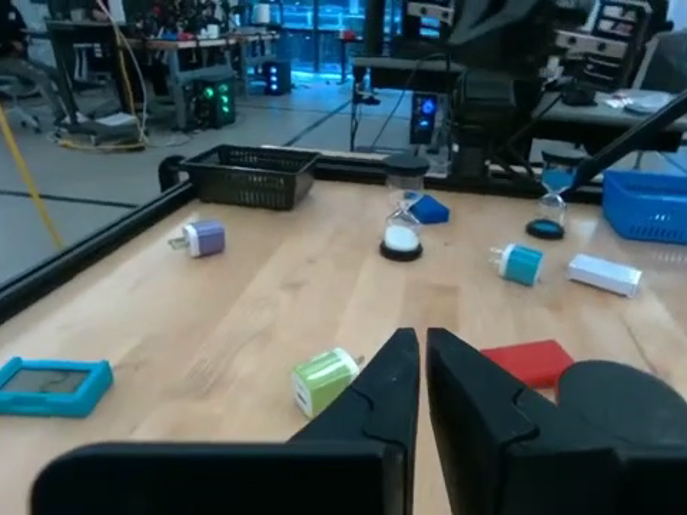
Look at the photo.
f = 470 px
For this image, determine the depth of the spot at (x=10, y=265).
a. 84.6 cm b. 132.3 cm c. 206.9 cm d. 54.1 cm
c
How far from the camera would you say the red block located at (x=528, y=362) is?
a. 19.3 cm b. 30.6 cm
b
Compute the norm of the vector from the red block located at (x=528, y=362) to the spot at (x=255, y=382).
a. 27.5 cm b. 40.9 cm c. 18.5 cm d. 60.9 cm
c
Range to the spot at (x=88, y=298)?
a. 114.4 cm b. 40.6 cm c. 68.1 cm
b
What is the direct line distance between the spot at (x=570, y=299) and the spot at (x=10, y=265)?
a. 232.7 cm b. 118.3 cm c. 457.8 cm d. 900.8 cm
a
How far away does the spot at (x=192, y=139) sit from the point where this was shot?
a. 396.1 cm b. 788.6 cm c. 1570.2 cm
a
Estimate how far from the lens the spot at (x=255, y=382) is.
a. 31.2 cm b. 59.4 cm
a
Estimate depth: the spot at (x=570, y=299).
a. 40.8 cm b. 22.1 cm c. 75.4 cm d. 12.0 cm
a
